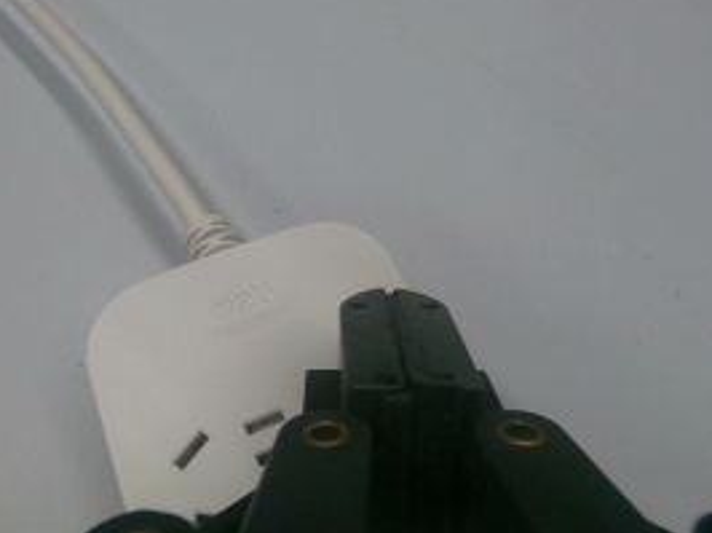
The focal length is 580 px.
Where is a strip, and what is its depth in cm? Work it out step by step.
Position in the image: (228, 344)
Edge pixels: (118, 481), (305, 226)
Size in the image = sqrt((305 - 118)^2 + (481 - 226)^2) = 316 px
Actual size: about 6.3 cm
Distance from the camera = focal length * actual size / size in the image = 580 * 6.3 / 316 = 11.6 cm
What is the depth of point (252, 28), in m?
0.203
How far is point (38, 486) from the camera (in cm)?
13.1
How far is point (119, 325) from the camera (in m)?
0.116
